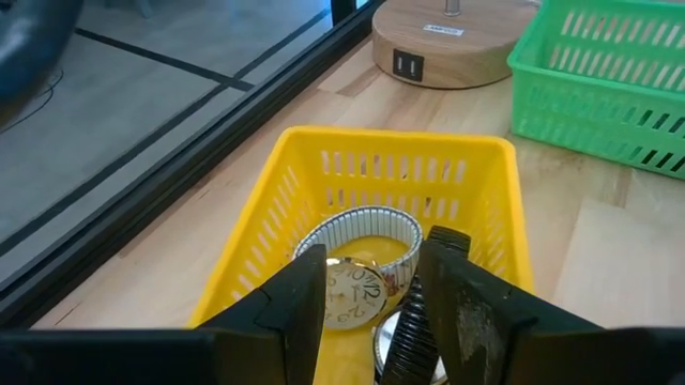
| less depth (the spot at column 460, row 79 vs the spot at column 402, row 154) | The spot at column 402, row 154 |
| dist the spot at column 117, row 298 to the spot at column 402, row 154 | 7.0 inches |
| the spot at column 70, row 57 distance from lens | 95.2 inches |
| the spot at column 70, row 57 / the spot at column 142, row 224 distance | 118.6 inches |
| estimated depth of the spot at column 117, row 298 | 7.6 inches |
| estimated depth of the spot at column 549, row 198 | 8.1 inches |
| the spot at column 142, row 224 z distance from camera | 8.8 inches |
